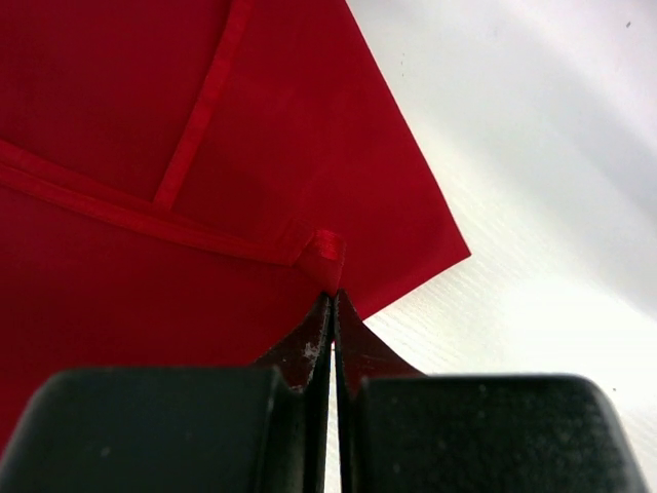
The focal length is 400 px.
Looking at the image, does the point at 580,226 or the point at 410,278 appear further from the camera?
the point at 580,226

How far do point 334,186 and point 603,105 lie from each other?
0.22m

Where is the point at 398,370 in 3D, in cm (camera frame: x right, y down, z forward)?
(1.3, 2.4, 7.9)

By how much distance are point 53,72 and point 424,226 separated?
190mm

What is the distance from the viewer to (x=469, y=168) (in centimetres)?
24.0

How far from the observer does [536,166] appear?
258 mm

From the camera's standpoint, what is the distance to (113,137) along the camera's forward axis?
17.7cm

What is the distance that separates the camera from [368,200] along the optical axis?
0.21 meters

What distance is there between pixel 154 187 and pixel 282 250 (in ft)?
0.21

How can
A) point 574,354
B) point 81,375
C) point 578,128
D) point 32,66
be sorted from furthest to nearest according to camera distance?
point 578,128
point 574,354
point 32,66
point 81,375

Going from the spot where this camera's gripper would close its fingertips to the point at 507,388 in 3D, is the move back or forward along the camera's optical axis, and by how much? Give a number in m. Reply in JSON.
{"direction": "back", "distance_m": 0.116}

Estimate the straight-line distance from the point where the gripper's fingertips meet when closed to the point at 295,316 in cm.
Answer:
4.8

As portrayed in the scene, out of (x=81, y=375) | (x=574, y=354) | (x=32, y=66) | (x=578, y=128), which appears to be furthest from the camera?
(x=578, y=128)

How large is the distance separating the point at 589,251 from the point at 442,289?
118 mm

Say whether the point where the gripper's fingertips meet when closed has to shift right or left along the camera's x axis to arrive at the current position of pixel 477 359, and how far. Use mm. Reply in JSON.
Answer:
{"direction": "right", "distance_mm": 81}

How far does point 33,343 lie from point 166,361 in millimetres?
51

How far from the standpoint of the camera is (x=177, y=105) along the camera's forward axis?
0.19 meters

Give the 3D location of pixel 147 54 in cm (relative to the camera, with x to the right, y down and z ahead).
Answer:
(-8.8, -9.1, 18.7)

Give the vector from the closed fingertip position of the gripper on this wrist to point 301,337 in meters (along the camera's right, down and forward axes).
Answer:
(-0.007, 0.004, -0.049)

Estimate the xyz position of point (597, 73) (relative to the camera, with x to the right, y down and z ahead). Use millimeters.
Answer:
(194, -129, 293)

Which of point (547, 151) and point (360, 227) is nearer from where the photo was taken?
point (360, 227)

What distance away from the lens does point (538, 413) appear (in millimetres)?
32

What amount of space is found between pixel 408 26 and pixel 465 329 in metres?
0.18

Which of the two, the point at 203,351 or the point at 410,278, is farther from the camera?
the point at 410,278

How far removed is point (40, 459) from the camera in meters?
0.03

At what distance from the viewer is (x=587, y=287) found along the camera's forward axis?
25.7 centimetres

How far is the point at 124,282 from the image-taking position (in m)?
0.17
